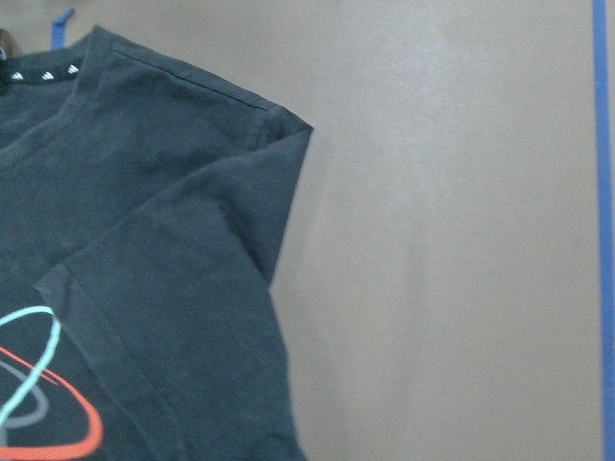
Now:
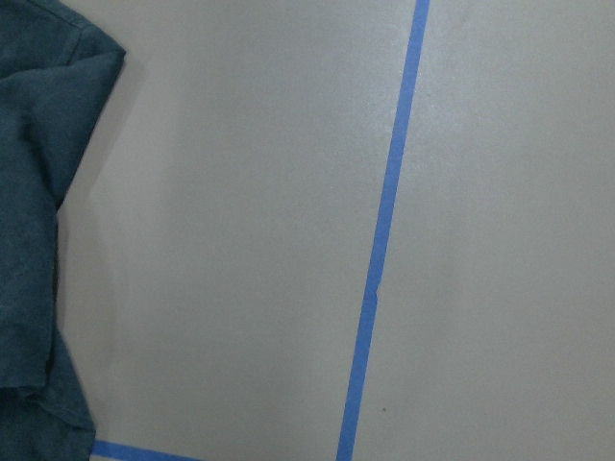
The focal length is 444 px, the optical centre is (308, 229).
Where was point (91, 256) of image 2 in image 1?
[313, 343]
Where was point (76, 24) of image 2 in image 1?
[258, 105]
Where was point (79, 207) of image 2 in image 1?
[290, 293]
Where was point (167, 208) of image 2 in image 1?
[382, 284]
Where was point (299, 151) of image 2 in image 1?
[505, 208]
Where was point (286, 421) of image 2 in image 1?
out of view
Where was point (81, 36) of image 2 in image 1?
[266, 117]
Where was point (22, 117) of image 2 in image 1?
[222, 208]
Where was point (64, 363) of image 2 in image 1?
out of view
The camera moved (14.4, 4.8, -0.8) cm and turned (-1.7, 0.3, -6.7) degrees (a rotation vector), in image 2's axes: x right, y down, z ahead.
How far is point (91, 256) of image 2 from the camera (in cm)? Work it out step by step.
Same point in image 1: (313, 343)
Lens distortion: small
Without the rotation = (313, 343) rotated by (1.7, -0.3, 6.7) degrees = (298, 329)
Parallax in x = 298 − 91 = 207 px
Pixels from centre = 298 − 308 = -10 px
Depth = (focal length × move right − pixels from centre × move ahead) / parallax = (444 × 14.4 − (-10) × (-0.8)) / 207 = (6393.6 − 8) / 207 = 6385.6 / 207 = 30.8 cm
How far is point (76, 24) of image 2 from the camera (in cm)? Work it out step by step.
Same point in image 1: (258, 105)
Lens distortion: small
Without the rotation = (258, 105) rotated by (1.7, -0.3, 6.7) degrees = (271, 85)
Parallax in x = 271 − 76 = 195 px
Pixels from centre = 271 − 308 = -37 px
Depth = (focal length × move right − pixels from centre × move ahead) / parallax = (444 × 14.4 − (-37) × (-0.8)) / 195 = (6393.6 − 29.6) / 195 = 6364 / 195 = 32.6 cm
